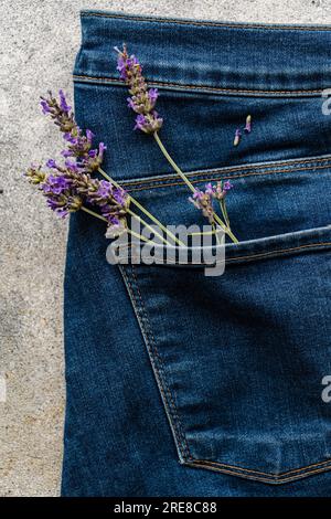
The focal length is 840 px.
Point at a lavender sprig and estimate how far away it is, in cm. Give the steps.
Pixel: (155, 124)
Opposite edges: (115, 49), (234, 241)
Apparent span = √((234 - 115)² + (241 - 49)²) = 226 px
Real span ≈ 13.6 cm
Distance = focal length · real span / apparent span = 840 · 13.6 / 226 = 50.5 cm
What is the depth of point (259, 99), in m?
0.517
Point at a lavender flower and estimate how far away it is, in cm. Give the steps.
Pixel: (79, 192)
Opposite edges: (24, 173), (127, 209)
Apparent span = √((127 - 24)² + (209 - 173)²) = 109 px
Real span ≈ 6.6 cm
Distance = focal length · real span / apparent span = 840 · 6.6 / 109 = 50.9 cm
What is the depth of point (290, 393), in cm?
52.2
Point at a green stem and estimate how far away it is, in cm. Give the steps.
Pixel: (191, 184)
Opposite edges: (153, 133), (236, 242)
Apparent span = √((236 - 153)² + (242 - 133)²) = 137 px
Real span ≈ 8.4 cm
Distance = focal length · real span / apparent span = 840 · 8.4 / 137 = 51.5 cm
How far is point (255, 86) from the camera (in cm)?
51.6
